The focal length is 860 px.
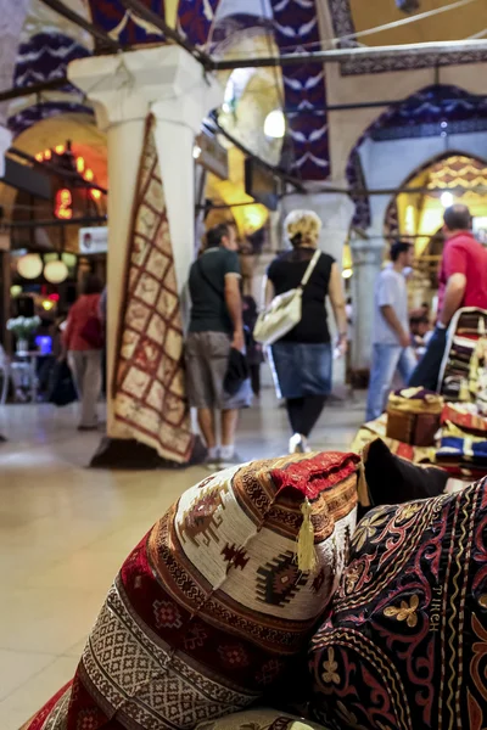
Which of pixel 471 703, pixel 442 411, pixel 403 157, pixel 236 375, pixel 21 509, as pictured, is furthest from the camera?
pixel 403 157

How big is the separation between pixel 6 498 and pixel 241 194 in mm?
11015

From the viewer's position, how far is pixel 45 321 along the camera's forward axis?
14.5 m

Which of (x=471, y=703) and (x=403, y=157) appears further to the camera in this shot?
(x=403, y=157)

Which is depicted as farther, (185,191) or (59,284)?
(59,284)

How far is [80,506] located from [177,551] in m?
3.10

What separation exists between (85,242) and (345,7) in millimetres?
8397

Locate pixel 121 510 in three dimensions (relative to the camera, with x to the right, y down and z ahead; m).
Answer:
(-0.56, 0.67, 3.94)

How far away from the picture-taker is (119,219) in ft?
17.7

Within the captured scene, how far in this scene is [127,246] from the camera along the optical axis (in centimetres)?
530

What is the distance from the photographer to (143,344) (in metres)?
5.18

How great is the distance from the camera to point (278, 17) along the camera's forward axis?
8305 mm

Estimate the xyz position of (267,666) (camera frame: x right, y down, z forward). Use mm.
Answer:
(29, 374, 1062)

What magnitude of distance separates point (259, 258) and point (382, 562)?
12.8 m

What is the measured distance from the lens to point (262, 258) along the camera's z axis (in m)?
13.6

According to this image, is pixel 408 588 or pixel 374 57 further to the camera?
pixel 374 57

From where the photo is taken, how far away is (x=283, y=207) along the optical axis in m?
10.6

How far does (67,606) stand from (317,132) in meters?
8.58

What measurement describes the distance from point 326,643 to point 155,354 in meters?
4.26

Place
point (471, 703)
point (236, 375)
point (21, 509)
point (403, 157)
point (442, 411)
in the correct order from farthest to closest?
point (403, 157) > point (236, 375) > point (21, 509) > point (442, 411) > point (471, 703)

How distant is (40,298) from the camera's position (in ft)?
56.0

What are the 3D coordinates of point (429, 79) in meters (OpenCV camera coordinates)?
(2.10, -3.22, 9.68)

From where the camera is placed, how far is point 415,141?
15.3m
